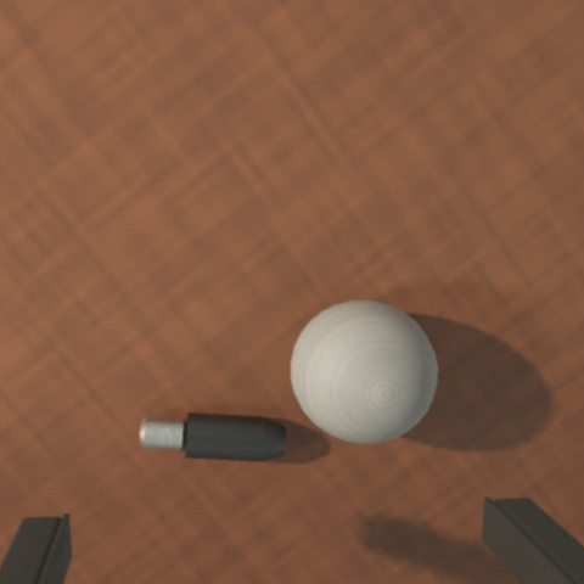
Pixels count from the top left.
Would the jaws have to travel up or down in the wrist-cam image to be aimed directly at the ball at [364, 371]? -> Shift up.
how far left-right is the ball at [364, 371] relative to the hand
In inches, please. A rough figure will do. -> Maybe 1 in to the right.
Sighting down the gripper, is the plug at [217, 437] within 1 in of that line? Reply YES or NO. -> YES
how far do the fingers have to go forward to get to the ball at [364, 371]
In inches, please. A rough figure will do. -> About 1 in along the axis.
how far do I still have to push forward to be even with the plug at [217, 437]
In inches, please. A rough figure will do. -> That'd be 2 in.
